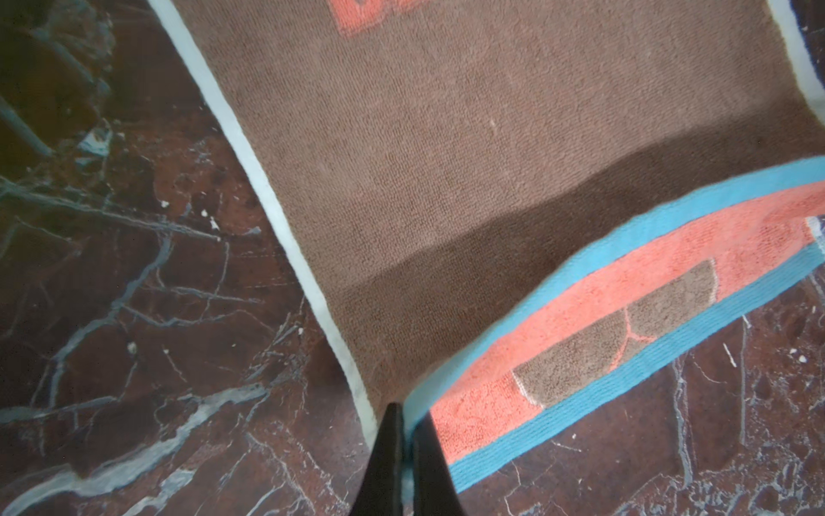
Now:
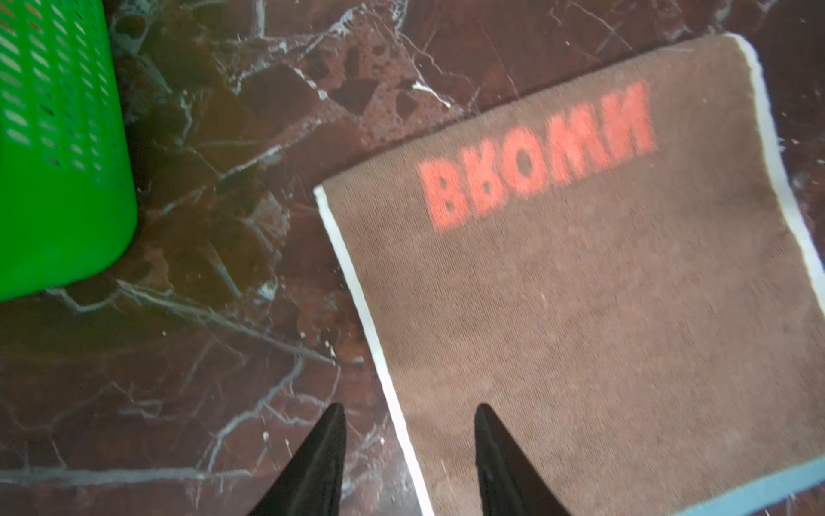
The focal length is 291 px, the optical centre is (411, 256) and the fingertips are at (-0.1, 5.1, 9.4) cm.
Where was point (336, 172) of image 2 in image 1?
out of view
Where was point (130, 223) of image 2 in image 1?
out of view
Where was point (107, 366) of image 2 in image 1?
out of view
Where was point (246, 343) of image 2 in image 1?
[75, 223]
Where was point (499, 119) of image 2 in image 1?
out of view
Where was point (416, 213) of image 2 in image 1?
[308, 2]
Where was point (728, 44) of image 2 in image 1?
out of view
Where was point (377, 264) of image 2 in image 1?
[256, 80]
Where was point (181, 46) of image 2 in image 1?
out of view
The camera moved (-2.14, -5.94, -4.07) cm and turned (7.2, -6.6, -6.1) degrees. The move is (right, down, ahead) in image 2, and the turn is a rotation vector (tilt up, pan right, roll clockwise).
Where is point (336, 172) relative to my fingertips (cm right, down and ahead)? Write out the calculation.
In image 1: out of view, so can't triangulate
Depth ~ 18.3 cm
Right of the camera ~ -4.7 cm
Down from the camera ~ -5.0 cm
Offset = (right, down, depth) - fingertips = (-4.7, -5.0, 18.3) - (-0.1, 5.1, 9.4) = (-4.6, -10.1, 8.9) cm
Between the fingers? no
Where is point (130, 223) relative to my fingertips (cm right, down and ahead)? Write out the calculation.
In image 1: out of view, so can't triangulate
Depth ~ 16.8 cm
Right of the camera = (x - centre x) * depth / focal length = (130 - 411) * 16.8 / 291 = -16.2 cm
Down from the camera = (y - centre y) * depth / focal length = (223 - 256) * 16.8 / 291 = -1.9 cm
Offset = (right, down, depth) - fingertips = (-16.2, -1.9, 16.8) - (-0.1, 5.1, 9.4) = (-16.1, -7.0, 7.4) cm
Between the fingers? no
